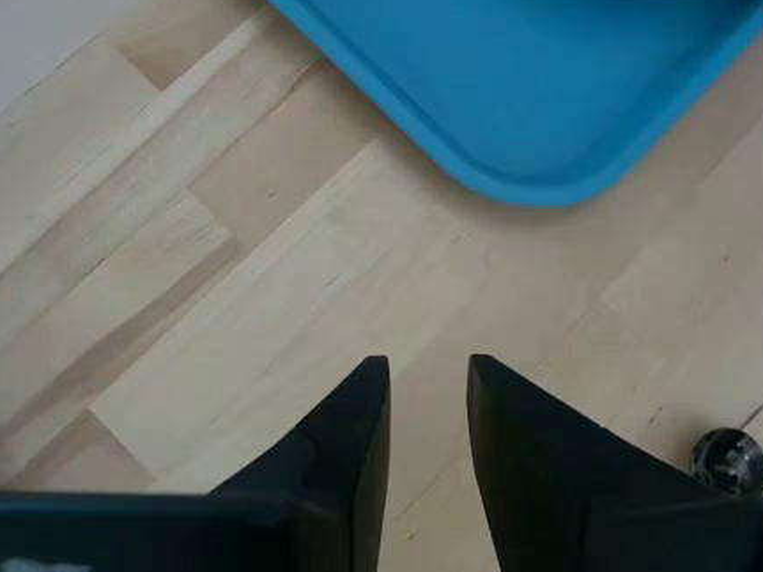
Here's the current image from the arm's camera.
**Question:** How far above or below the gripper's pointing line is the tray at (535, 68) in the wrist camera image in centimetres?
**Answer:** 6.0 centimeters up

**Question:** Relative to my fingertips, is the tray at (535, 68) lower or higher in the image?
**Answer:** higher

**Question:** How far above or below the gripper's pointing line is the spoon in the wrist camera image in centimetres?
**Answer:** 11.5 centimeters down

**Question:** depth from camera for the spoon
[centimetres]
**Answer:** roughly 26.4 centimeters

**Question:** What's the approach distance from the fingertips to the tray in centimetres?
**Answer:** roughly 23.0 centimeters

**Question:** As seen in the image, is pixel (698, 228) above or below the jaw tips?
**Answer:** above

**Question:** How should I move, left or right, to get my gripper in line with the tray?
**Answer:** right

